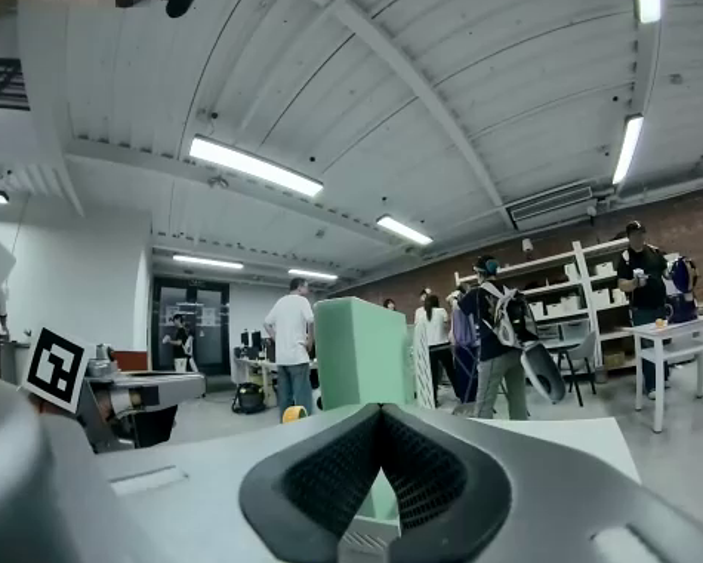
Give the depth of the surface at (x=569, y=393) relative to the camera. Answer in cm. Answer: 165.4
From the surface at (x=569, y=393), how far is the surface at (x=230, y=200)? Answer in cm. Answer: 473.3
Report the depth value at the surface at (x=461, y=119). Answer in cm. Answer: 162.6
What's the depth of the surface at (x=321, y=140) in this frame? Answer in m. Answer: 1.939
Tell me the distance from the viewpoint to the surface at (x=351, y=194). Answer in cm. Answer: 281.2
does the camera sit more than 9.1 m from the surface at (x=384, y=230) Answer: No
